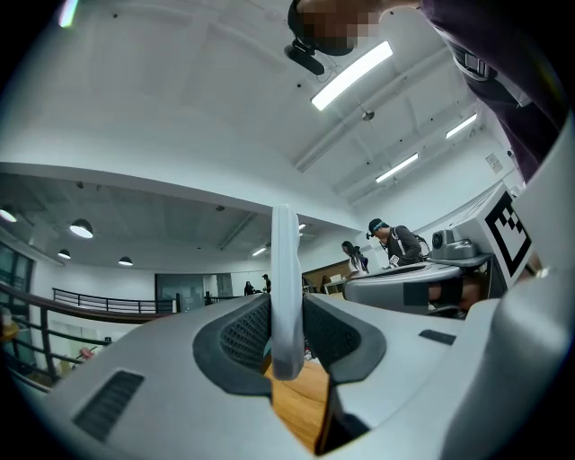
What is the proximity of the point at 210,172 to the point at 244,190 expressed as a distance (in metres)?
0.547

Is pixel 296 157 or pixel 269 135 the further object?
pixel 296 157

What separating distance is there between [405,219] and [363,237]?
1.905m

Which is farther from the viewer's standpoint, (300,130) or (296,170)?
(296,170)

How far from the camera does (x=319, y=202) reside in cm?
356.8

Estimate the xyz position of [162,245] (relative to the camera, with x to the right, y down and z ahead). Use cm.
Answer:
(-588.2, 76.4, 497.3)

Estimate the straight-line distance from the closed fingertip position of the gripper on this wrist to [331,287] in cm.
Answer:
704.0

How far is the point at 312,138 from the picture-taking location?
2.971 m

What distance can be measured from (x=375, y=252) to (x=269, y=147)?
5.591 meters

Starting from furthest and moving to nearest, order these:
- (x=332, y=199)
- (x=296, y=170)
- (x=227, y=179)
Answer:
(x=332, y=199), (x=296, y=170), (x=227, y=179)

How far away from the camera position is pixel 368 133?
282.1 centimetres

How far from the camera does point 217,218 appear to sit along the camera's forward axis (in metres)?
4.622

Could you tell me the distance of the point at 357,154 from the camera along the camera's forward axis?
3468mm

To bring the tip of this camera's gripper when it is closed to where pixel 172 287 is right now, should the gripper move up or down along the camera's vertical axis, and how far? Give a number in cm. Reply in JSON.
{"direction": "down", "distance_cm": 275.9}

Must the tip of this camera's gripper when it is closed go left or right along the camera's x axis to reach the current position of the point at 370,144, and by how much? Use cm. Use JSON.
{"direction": "right", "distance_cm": 233.0}

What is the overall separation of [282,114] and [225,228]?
4601mm

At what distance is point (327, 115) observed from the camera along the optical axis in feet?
7.927

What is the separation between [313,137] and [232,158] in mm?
2081

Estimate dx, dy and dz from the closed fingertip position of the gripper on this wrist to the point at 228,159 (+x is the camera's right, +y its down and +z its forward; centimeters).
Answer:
(-98.3, -120.1, 186.6)

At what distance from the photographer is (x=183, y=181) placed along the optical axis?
1.322 meters

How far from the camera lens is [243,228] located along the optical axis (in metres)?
5.481

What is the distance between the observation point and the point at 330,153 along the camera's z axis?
3.366 metres

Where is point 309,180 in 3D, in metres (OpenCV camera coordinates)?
(0.608, -1.415, 3.734)

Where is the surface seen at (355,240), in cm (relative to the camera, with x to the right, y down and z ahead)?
(307.5, 50.3, 584.8)

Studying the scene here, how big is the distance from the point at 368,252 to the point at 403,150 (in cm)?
422.8

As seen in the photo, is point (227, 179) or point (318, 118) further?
point (318, 118)

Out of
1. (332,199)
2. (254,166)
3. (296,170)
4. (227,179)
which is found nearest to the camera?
(227,179)
